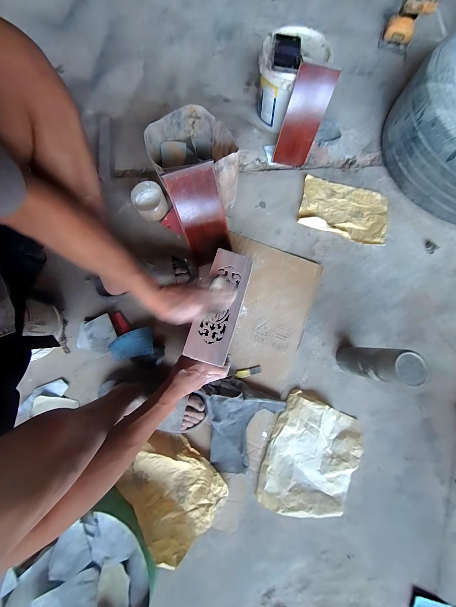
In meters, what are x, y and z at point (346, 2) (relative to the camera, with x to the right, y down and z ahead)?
(0.487, -1.249, 0.838)

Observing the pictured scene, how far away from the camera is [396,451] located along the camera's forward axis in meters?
0.579

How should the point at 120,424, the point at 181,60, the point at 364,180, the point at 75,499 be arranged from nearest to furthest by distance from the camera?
the point at 75,499 < the point at 120,424 < the point at 364,180 < the point at 181,60

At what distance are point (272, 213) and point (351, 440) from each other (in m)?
0.656

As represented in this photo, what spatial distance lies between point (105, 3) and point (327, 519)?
197.4cm

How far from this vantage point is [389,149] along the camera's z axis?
674 mm

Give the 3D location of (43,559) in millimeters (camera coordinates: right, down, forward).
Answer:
(-367, 504, 467)

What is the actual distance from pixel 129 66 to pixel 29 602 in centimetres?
150.4

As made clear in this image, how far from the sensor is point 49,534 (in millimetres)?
295

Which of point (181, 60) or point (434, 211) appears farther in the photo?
point (181, 60)

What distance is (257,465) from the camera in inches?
22.26

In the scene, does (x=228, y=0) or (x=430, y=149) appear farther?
(x=228, y=0)

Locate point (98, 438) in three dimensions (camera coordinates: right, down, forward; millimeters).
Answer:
(-192, 199, 339)

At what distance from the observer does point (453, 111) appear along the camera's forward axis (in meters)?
0.507

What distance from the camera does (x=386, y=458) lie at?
1.889 feet

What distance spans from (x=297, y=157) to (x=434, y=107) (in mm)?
342

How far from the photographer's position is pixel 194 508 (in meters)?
0.533

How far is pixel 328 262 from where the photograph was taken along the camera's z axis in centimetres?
65.6

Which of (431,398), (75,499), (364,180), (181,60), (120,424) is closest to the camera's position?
(75,499)

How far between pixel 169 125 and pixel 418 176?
2.348 ft

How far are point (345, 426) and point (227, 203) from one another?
0.678 meters

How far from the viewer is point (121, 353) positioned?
587 mm

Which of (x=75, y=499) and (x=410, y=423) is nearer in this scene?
(x=75, y=499)
